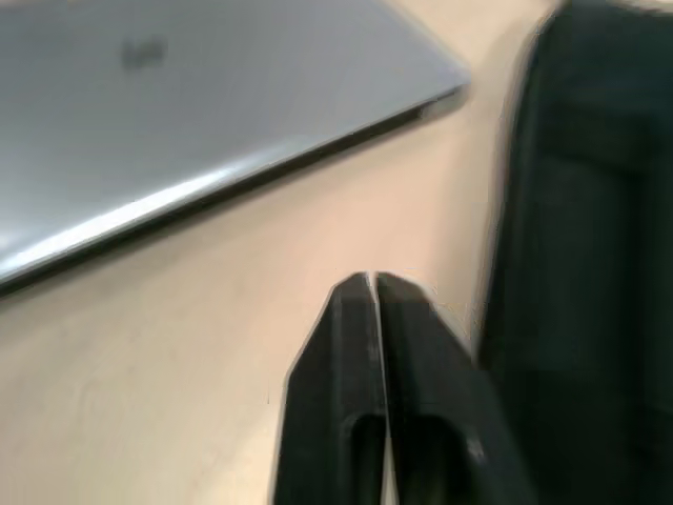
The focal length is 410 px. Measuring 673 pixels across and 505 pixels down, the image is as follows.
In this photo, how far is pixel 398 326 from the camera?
72mm

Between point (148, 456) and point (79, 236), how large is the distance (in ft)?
0.303

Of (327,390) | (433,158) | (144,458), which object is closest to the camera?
(327,390)

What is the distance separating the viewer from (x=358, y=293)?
0.079 m

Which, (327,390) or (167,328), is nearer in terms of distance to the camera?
(327,390)

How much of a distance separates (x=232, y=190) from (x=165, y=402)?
0.317ft

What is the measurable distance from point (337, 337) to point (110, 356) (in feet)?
0.436

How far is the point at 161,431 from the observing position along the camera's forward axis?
14.9 cm

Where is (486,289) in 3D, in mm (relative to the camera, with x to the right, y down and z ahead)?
(68, 18, 184)

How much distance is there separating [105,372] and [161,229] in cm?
6.7

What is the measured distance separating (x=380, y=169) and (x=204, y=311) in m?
0.115

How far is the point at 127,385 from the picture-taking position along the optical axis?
6.20 inches

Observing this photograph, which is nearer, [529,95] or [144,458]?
[144,458]

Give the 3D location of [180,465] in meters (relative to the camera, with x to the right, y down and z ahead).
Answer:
(-0.054, 0.076, 0.143)

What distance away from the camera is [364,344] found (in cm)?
6.8

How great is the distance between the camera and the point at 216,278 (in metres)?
0.182

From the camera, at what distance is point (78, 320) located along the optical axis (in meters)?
0.170

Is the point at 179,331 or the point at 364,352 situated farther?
the point at 179,331

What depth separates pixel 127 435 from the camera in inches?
5.84

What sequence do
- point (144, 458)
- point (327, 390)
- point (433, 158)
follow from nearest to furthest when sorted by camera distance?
point (327, 390) < point (144, 458) < point (433, 158)

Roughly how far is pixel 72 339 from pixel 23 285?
3.1 cm

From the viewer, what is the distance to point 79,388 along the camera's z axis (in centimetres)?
15.7

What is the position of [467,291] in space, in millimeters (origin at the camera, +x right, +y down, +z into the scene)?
(58, 19, 183)
